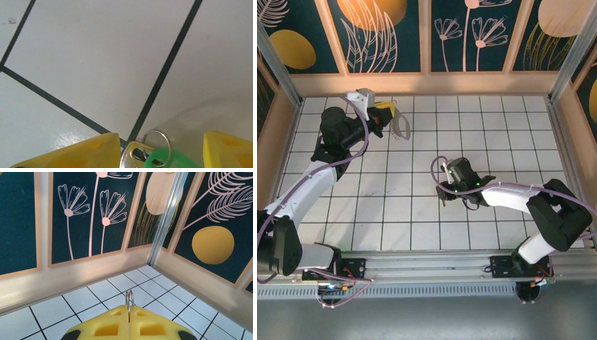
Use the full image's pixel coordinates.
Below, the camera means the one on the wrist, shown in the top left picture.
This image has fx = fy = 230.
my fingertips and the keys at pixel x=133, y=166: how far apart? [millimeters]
37 mm.
